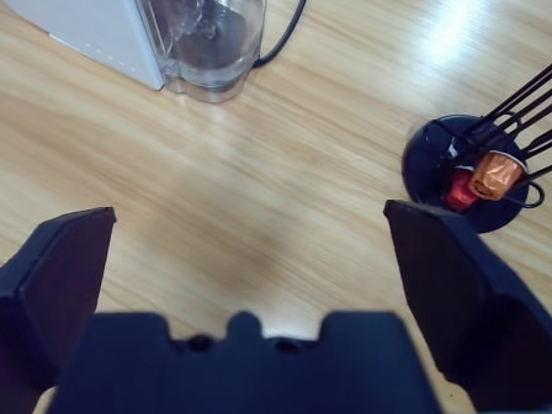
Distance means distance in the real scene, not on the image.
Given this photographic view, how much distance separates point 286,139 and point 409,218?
0.810 ft

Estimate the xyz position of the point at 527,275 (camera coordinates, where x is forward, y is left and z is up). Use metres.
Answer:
(0.335, -0.219, -0.060)

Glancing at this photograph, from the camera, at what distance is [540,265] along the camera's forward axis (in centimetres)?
33.9

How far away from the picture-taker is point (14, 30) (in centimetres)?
34.8

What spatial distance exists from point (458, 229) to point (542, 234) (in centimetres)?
32.3

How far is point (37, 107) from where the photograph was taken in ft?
1.079

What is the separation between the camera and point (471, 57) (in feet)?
1.273

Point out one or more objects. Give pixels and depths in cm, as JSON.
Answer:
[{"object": "capsule stand", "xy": [473, 166], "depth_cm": 30.8}]

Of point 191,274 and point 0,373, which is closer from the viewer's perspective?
point 0,373

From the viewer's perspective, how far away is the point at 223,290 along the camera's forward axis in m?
0.304

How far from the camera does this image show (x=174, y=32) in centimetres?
26.5

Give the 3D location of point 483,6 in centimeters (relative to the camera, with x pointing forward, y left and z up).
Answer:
(40.5, -21.3, 20.6)

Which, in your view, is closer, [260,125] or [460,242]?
[460,242]

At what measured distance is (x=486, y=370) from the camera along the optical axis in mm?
81

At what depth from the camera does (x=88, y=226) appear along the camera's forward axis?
9.7 centimetres

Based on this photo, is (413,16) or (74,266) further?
(413,16)

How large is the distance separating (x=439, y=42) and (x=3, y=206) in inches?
17.37

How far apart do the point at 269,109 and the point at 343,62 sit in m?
0.089
